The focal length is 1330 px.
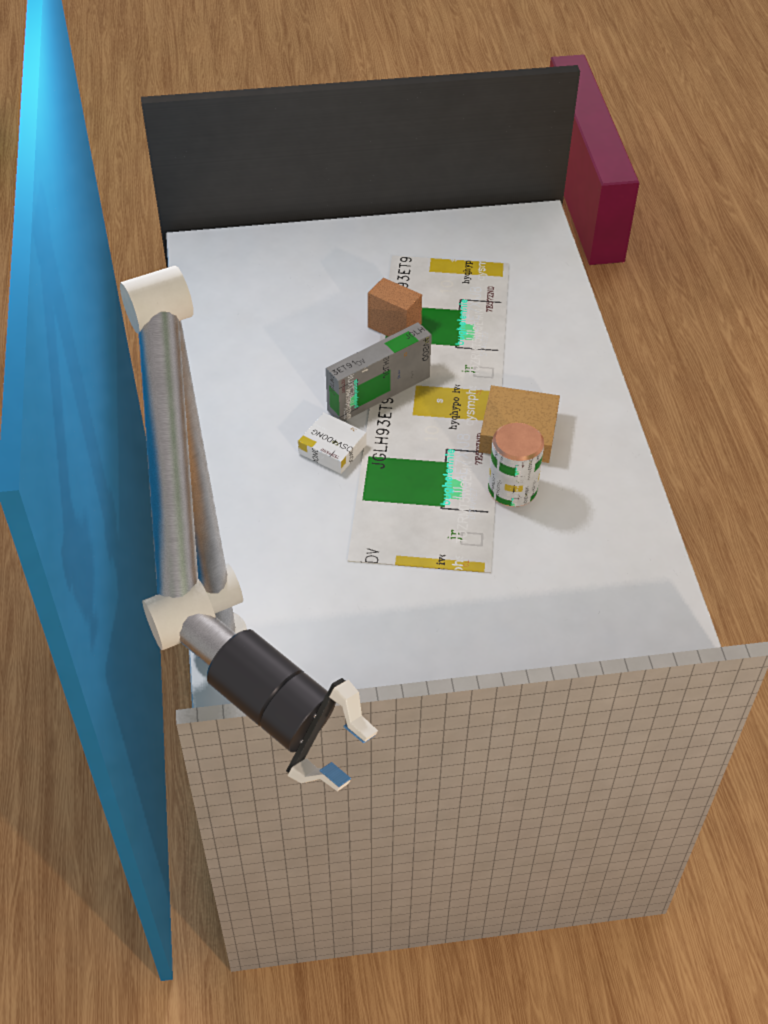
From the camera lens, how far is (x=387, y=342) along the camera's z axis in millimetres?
2057

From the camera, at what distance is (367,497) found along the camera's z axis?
6.493 ft

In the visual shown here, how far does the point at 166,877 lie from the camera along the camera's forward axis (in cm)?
225.6

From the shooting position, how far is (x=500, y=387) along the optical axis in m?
2.072

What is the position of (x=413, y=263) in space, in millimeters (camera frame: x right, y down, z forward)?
(52, -434, 2323)

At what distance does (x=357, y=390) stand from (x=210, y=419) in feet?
0.780

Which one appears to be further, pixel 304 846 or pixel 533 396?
pixel 533 396

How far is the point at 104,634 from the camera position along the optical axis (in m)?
1.760

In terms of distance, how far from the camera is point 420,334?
2.069 m

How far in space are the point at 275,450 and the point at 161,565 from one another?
707 millimetres

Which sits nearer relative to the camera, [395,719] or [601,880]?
[395,719]

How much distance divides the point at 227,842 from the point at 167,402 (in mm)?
745

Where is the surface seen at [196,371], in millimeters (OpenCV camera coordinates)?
(-304, -227, 2151)

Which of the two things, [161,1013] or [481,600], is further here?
[161,1013]

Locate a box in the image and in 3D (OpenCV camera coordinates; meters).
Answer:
(392,307), at (0.014, -0.331, 2.148)

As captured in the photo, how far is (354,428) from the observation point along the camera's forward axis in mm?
2029

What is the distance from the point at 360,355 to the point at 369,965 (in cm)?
100.7

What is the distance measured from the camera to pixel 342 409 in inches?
80.91
